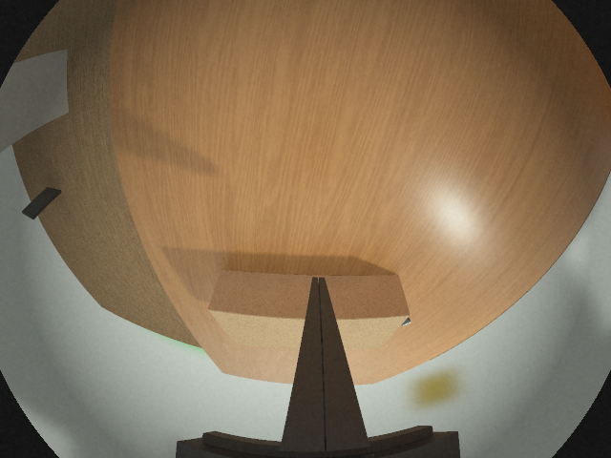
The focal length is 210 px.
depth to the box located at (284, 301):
20.1 cm.
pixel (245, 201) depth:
16.9 cm.
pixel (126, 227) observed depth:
144.1 cm.
